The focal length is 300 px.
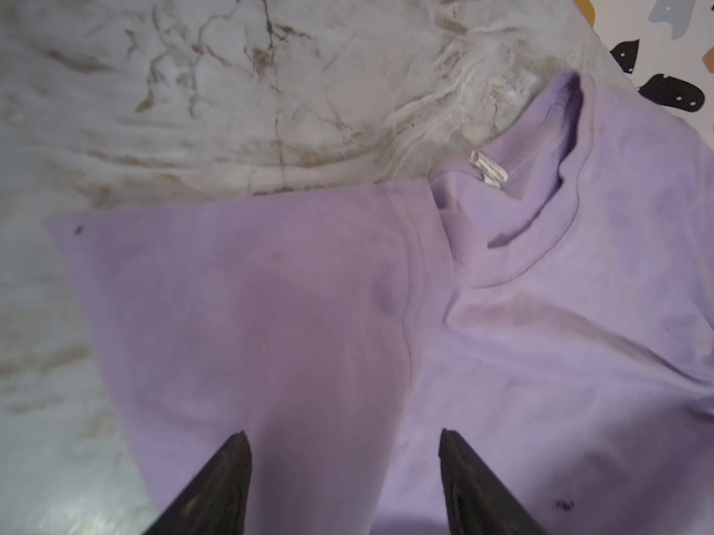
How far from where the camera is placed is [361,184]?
6.35 inches

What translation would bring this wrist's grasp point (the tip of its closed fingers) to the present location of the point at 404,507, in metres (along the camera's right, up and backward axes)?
(0.029, -0.063, -0.061)

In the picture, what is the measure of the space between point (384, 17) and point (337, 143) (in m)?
0.078

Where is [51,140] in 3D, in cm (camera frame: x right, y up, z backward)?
(-12.0, 4.7, -11.5)

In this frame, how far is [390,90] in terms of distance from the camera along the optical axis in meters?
0.173

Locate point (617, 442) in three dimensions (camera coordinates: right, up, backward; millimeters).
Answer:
(175, -110, -205)

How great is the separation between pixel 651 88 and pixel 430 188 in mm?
269

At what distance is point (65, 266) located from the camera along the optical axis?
0.370ft

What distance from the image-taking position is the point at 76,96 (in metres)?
0.120

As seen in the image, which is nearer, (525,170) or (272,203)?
(272,203)

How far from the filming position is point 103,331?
11.5 centimetres

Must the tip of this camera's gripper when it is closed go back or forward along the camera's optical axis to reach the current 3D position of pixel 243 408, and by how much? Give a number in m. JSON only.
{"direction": "forward", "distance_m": 0.034}

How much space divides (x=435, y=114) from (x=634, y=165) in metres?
0.150

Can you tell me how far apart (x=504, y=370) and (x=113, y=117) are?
0.224 metres

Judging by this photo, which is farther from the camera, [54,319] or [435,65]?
[435,65]

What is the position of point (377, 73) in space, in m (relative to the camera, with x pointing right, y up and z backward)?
(0.011, 0.099, -0.171)

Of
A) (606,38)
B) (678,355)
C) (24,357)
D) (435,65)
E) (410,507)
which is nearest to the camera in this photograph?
(24,357)

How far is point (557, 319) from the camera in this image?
0.184 metres

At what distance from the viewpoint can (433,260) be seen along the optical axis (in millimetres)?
148

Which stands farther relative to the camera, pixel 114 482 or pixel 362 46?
pixel 362 46

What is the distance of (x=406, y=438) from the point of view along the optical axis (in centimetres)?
15.5

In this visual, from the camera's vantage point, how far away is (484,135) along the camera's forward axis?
7.64 inches

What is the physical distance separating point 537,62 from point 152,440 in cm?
30.2

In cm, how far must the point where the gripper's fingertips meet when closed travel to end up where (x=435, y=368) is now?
8.2

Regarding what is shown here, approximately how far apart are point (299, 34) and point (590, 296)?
227 millimetres

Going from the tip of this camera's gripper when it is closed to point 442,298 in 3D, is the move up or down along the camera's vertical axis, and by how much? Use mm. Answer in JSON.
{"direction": "up", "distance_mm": 40}

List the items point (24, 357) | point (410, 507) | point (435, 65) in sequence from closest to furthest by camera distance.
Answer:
point (24, 357) < point (410, 507) < point (435, 65)
